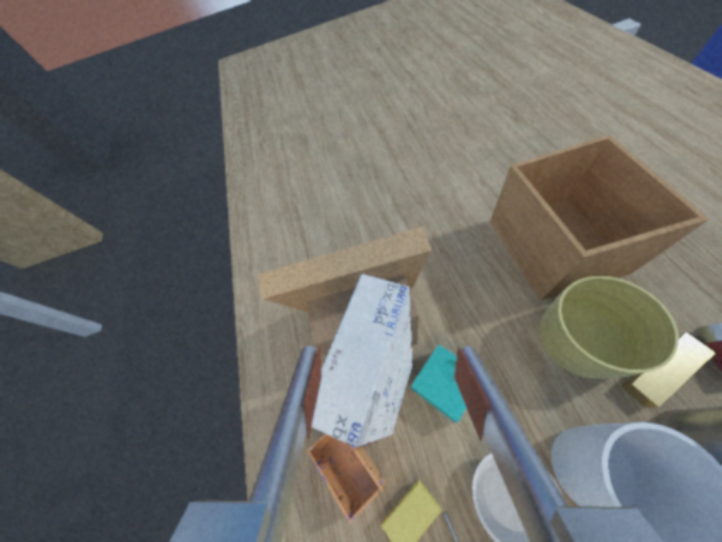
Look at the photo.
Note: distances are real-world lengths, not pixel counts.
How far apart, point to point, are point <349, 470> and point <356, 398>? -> 10.6 inches
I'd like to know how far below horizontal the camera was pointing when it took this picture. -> 60 deg
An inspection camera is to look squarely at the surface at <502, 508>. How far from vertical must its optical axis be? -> 0 deg
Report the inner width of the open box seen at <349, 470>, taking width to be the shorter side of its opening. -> 1.6 inches
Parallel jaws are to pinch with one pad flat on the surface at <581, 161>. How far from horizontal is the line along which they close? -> 0 deg
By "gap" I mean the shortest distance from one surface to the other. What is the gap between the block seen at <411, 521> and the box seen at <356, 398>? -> 2.1 inches
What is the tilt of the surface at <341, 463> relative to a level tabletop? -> 1 deg
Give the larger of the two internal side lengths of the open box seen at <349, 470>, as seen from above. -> 3.0 inches
